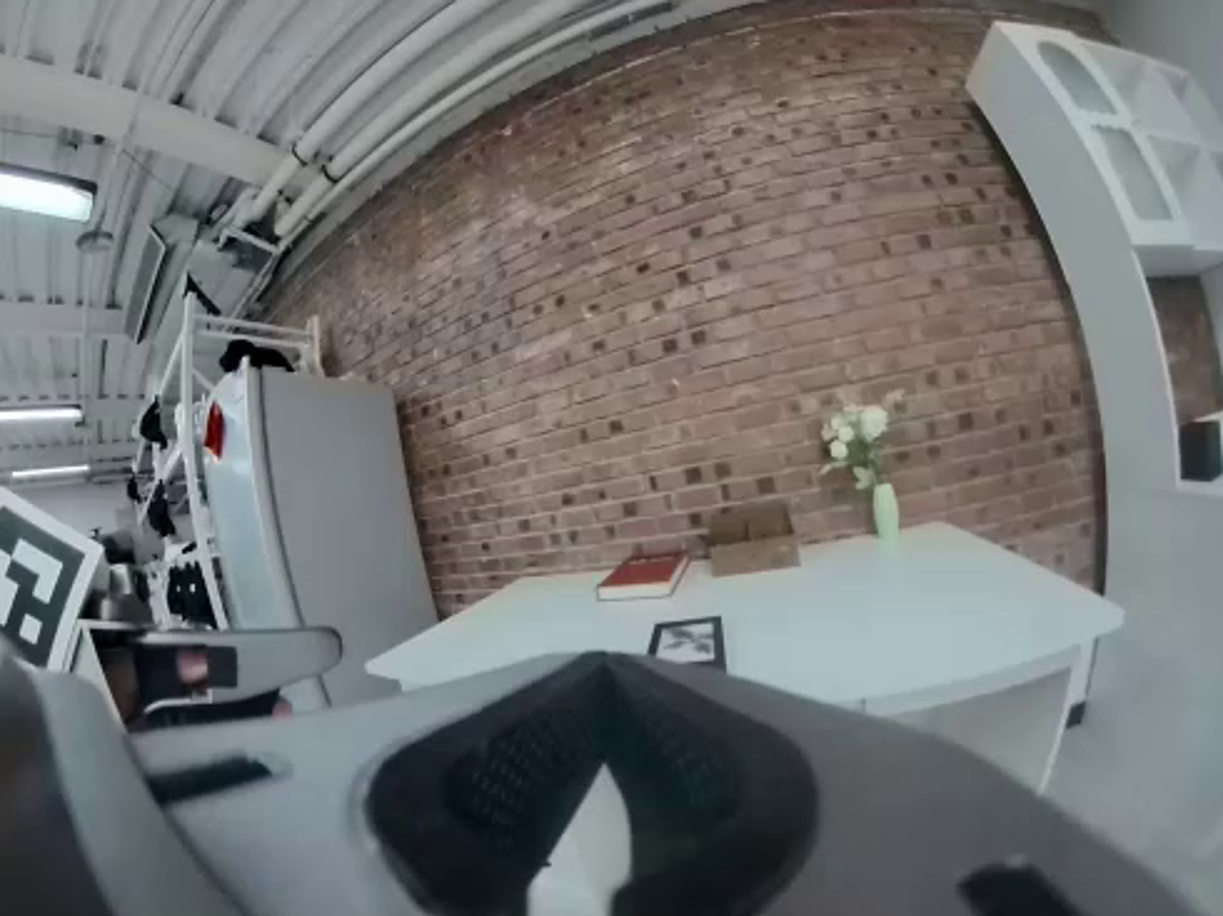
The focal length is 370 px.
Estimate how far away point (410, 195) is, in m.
1.240
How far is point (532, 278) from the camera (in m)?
1.075
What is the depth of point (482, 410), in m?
1.169
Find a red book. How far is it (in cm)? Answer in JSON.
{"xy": [645, 575], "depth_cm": 82.7}
